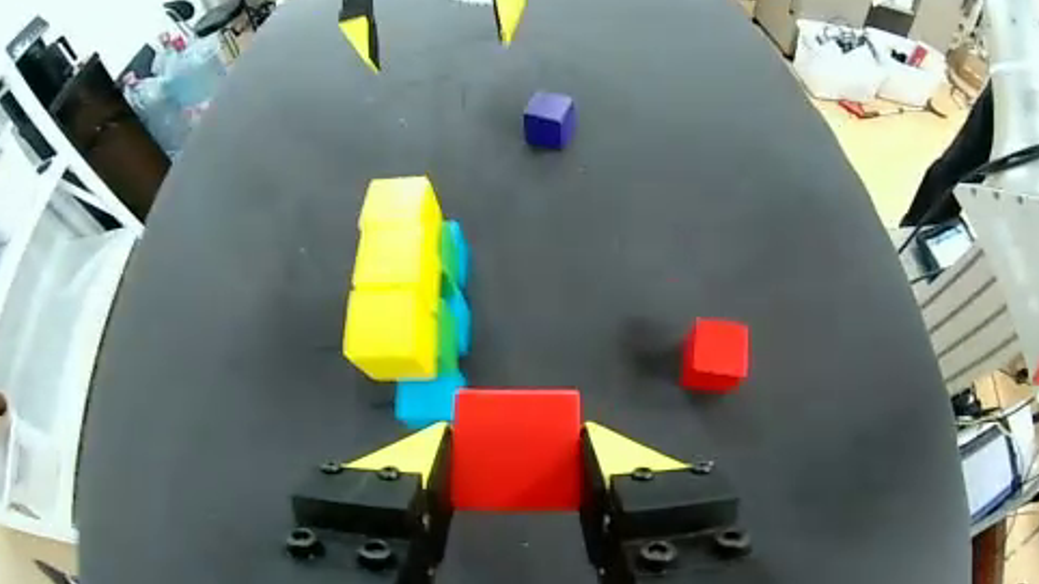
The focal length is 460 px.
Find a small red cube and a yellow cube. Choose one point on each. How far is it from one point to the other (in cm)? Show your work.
Small red cube: pixel (716, 345), depth ≈ 22.1 cm
Yellow cube: pixel (404, 199), depth ≈ 21.4 cm
Gap in the image plane ≈ 17.7 cm
Depth gap = 22.1 - 21.4 = 0.7 cm
Distance = √(gap in the image plane² + depth gap²) = √(17.7² + 0.7²) = 17.7 cm
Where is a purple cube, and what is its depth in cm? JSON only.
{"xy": [548, 117], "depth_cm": 32.4}
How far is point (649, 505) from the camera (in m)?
0.068
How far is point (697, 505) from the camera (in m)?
0.067
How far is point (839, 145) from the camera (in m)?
0.332
